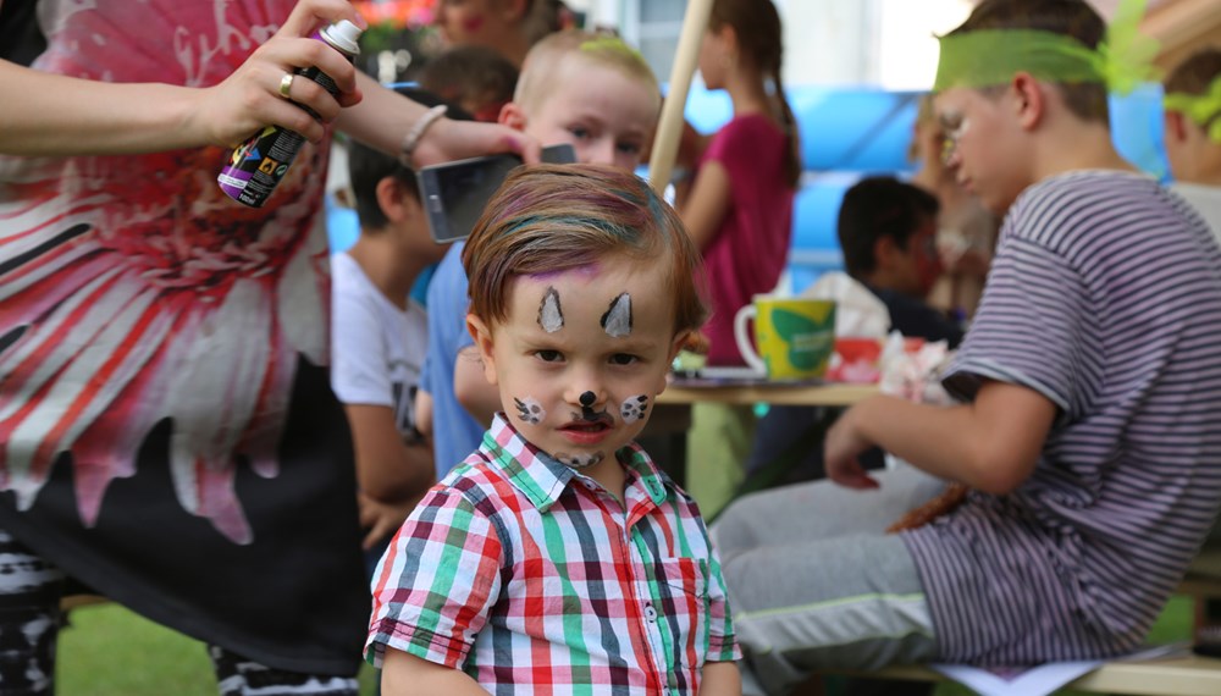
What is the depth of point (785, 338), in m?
3.290
